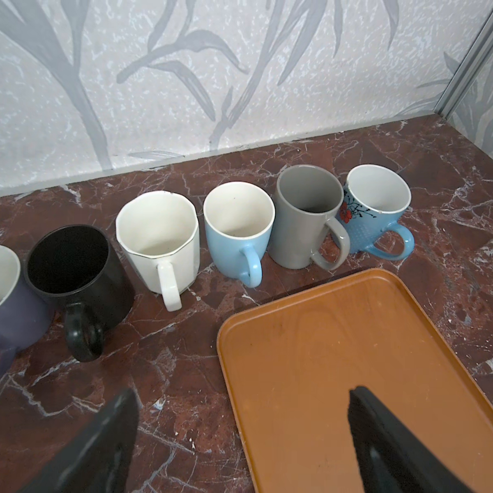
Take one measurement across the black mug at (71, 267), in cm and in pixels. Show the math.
Actual size: about 12.0 cm
Edges: (50, 232), (109, 329)
Size in the image = sqrt((109 - 50)^2 + (329 - 232)^2) = 114 px
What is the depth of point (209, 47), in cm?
43.5
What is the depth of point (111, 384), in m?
0.304
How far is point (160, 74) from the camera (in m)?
0.436
